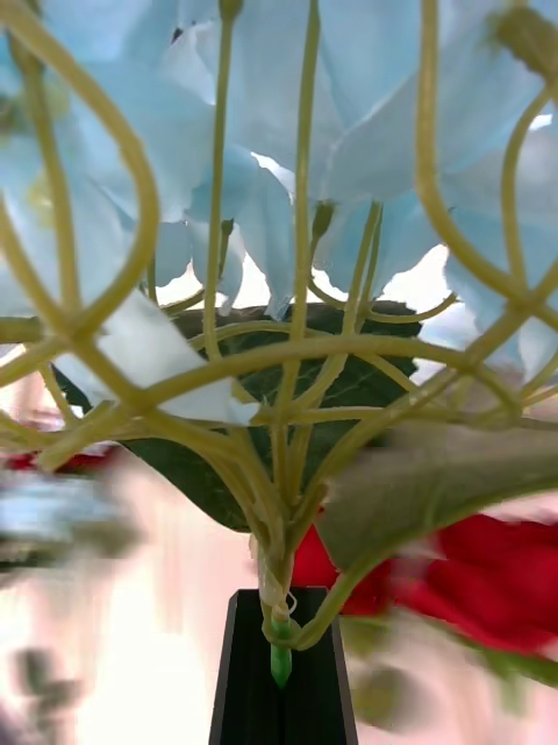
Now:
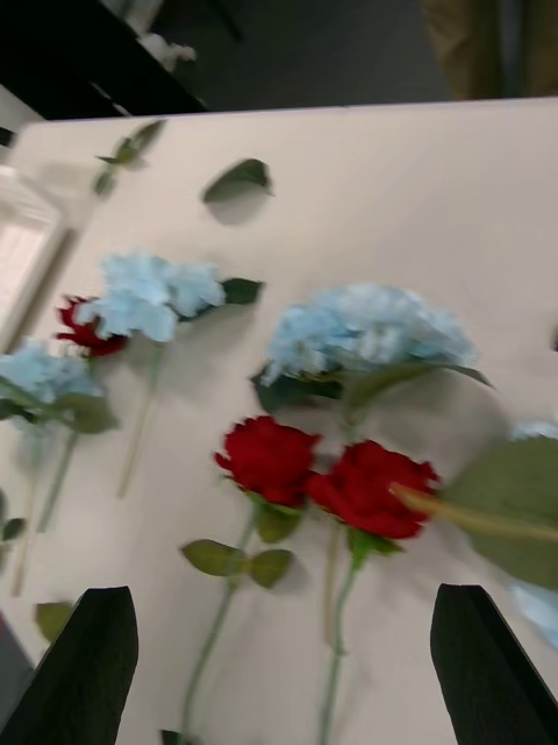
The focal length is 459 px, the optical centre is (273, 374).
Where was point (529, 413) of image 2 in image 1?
out of view
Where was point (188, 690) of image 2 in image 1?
out of view
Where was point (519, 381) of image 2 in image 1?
out of view
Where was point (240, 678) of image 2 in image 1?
out of view
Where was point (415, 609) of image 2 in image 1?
out of view
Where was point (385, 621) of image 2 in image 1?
out of view
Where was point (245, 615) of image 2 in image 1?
out of view
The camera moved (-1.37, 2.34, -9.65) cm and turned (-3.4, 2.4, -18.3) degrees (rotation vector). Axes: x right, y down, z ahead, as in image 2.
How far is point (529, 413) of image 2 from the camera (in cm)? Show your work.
In image 1: out of view, so can't triangulate
Estimated depth ~ 32.6 cm
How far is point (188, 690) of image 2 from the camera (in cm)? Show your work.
In image 1: out of view, so can't triangulate
Estimated depth ~ 40.4 cm
